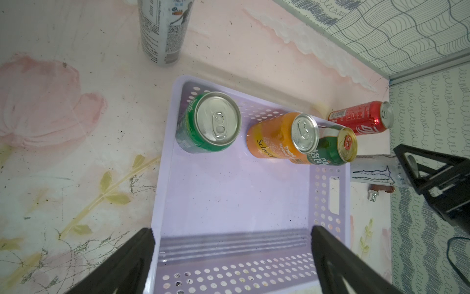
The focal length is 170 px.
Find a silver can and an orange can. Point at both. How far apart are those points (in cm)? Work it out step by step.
Silver can: at (164, 14), depth ≈ 16.8 cm
Orange can: at (284, 136), depth ≈ 22.6 cm
Difference across the image ≈ 18.1 cm
Depth difference = 22.6 - 16.8 = 5.8 cm
Straight-line distance = sqrt(difference across the image^2 + depth difference^2) = sqrt(18.1^2 + 5.8^2) = 19.0 cm
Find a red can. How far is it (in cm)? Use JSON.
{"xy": [368, 117], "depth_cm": 34.4}
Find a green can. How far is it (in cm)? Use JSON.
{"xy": [209, 123], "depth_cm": 17.4}
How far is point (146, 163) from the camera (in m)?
0.247
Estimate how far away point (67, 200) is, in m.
0.206
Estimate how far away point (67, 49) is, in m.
0.218
